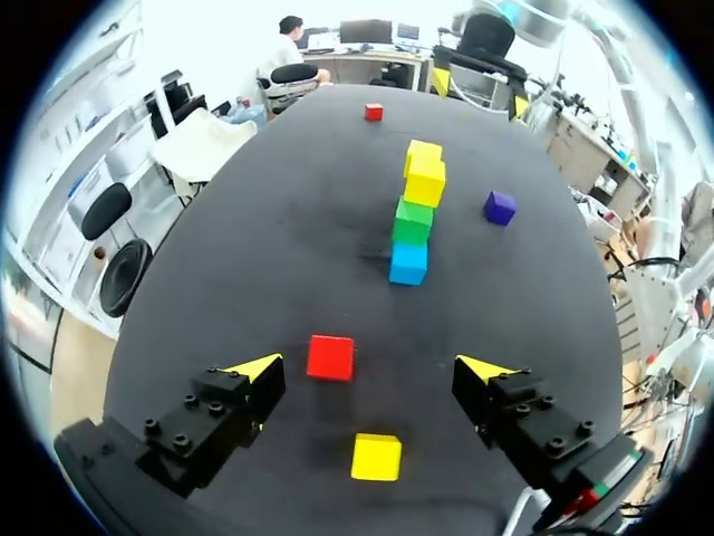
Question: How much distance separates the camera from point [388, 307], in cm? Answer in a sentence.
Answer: Measured from the camera, point [388, 307] is 21.0cm away.

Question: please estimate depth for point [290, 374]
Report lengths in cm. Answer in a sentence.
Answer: Measured from the camera, point [290, 374] is 17.5cm away.

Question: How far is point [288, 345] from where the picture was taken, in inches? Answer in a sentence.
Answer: Looking through the camera, point [288, 345] is about 7.4in away.

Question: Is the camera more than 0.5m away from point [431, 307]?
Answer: no

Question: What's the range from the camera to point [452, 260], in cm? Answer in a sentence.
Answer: The distance from the camera to point [452, 260] is 23.9cm.

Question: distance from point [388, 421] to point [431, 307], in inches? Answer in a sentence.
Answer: Going straight from point [388, 421] to point [431, 307] covers 4.3in.

